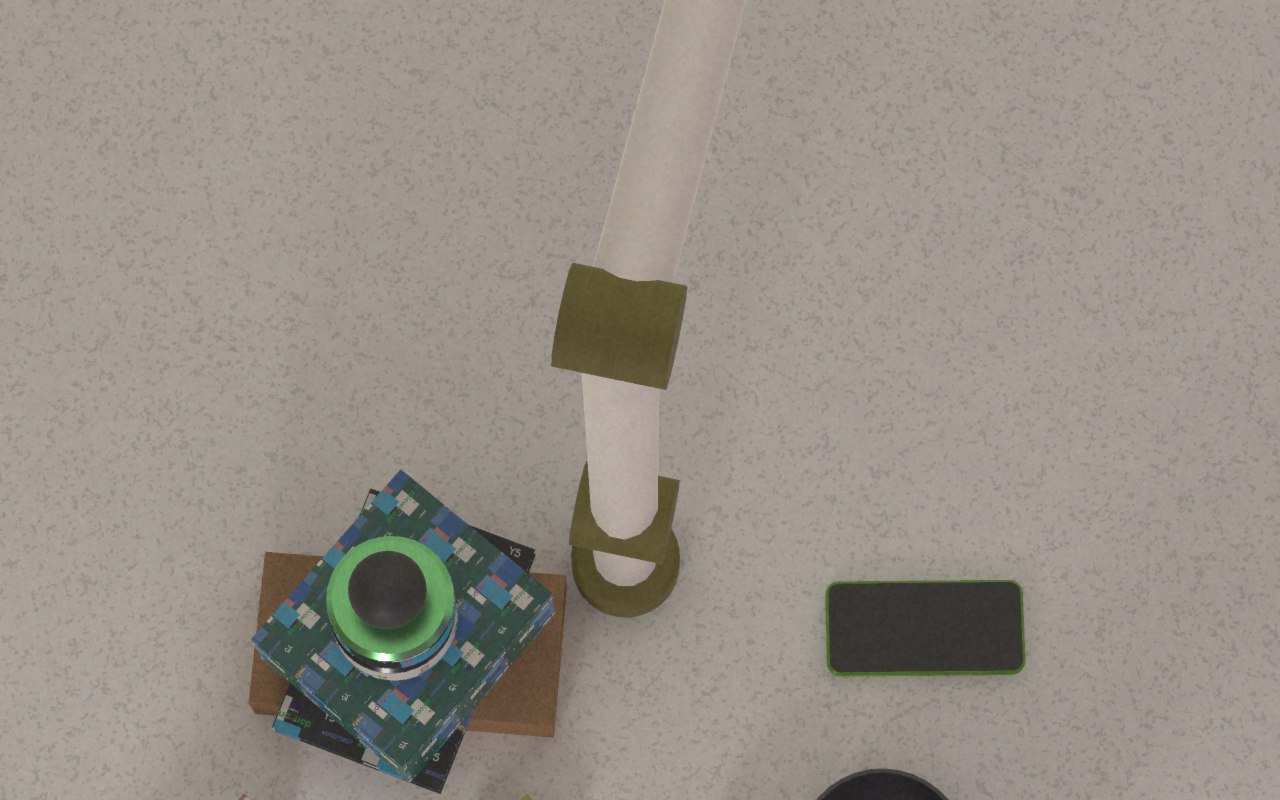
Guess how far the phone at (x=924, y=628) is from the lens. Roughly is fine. 2.5 m
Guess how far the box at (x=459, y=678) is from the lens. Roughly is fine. 2.4 m
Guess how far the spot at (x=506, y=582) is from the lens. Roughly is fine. 2.4 m
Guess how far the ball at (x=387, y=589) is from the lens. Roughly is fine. 2.3 m
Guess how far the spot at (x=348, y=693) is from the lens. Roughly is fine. 2.4 m
